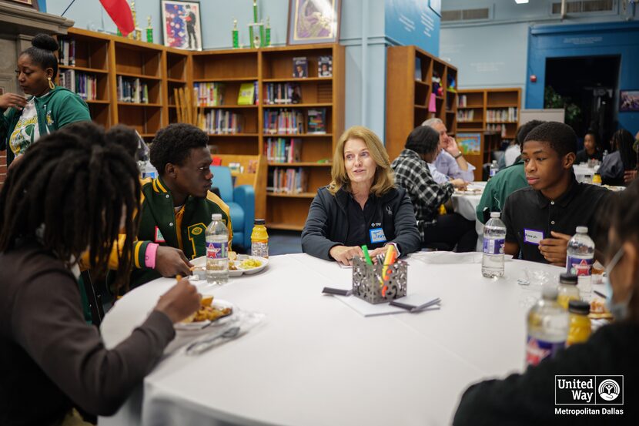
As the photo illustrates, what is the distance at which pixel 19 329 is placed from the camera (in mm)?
1039

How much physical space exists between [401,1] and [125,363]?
7074 mm

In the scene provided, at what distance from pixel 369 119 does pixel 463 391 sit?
6.05 metres

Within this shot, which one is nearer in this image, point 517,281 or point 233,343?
point 233,343

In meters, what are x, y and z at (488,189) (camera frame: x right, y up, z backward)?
(1.24, 0.17, -3.77)

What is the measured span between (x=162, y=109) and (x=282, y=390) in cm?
646

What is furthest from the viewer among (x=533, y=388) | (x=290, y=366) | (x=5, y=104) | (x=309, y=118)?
(x=309, y=118)

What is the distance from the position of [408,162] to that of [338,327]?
2.94 m

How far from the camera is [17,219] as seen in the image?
45.2 inches

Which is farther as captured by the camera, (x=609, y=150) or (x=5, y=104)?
(x=609, y=150)

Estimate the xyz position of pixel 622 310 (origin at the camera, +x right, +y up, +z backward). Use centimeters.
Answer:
(46, -15, -78)

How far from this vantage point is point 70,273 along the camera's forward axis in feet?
3.76

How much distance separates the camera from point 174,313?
1243mm

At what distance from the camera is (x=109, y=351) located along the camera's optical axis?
3.46ft

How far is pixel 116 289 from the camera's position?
59.1 inches

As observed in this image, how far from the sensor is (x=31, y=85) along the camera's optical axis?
3193mm

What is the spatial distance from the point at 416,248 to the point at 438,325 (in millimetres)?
960

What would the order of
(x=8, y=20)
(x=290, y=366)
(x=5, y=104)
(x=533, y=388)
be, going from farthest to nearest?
(x=8, y=20) → (x=5, y=104) → (x=290, y=366) → (x=533, y=388)

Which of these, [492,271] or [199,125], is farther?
[199,125]

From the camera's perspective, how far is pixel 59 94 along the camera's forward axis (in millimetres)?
3133

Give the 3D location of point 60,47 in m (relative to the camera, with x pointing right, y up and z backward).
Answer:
(-2.81, 1.80, -5.60)

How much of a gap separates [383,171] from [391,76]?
14.7 ft

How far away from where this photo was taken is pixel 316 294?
5.54ft
